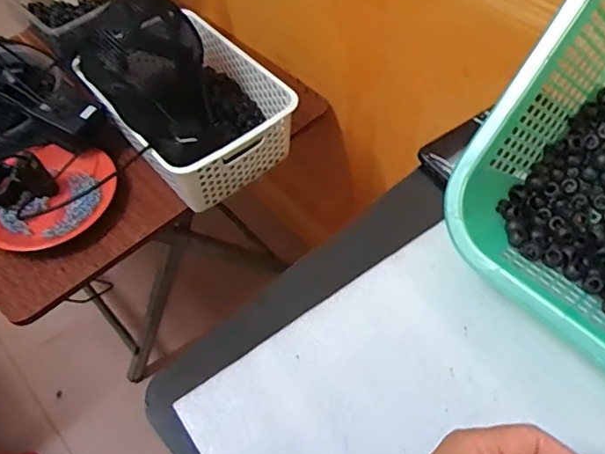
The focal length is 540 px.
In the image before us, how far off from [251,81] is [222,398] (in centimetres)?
54.8

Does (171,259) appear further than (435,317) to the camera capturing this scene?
Yes

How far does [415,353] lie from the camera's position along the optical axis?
421mm

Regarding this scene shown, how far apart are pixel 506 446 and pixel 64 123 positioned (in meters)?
0.77

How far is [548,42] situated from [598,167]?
119mm

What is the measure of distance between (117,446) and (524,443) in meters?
1.11

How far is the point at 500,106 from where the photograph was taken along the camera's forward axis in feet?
1.31

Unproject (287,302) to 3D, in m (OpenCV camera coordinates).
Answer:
(-0.012, 0.061, 0.444)

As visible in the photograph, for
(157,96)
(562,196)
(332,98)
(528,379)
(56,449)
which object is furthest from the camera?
(56,449)

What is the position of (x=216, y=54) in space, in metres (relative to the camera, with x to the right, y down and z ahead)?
(-0.132, -0.265, 0.839)

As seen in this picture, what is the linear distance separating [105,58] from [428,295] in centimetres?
64.7

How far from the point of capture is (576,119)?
448mm

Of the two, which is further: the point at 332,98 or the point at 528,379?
the point at 332,98

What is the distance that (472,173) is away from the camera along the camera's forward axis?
1.365 feet

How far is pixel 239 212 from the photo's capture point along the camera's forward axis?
3.518 ft

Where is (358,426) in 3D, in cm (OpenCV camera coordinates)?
(4.0, 14.4, 39.4)

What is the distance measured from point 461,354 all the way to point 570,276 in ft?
0.34

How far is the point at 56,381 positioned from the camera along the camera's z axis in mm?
1292

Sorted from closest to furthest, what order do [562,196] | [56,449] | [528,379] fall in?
[528,379] → [562,196] → [56,449]

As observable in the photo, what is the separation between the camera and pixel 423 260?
0.47 meters

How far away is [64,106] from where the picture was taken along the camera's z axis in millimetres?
820

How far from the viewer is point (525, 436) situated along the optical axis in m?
0.30

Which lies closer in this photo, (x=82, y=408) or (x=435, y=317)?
(x=435, y=317)
